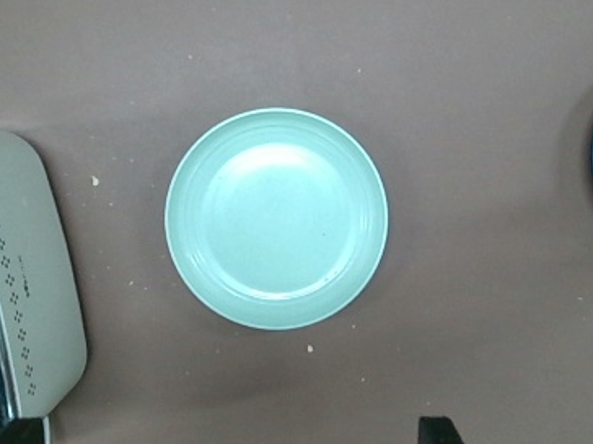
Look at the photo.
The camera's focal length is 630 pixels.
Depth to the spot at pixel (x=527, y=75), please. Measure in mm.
Close to 582 millimeters.

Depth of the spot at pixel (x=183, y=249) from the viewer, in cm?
It's roughly 56.9 centimeters from the lens.

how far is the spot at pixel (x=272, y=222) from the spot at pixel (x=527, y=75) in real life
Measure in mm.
Somewhere around 270 millimeters.

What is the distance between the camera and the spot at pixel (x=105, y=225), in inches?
I'd estimate 22.8 inches.

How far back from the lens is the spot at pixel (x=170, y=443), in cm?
It's about 60.0 centimeters away.

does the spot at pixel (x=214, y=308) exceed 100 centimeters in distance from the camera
no

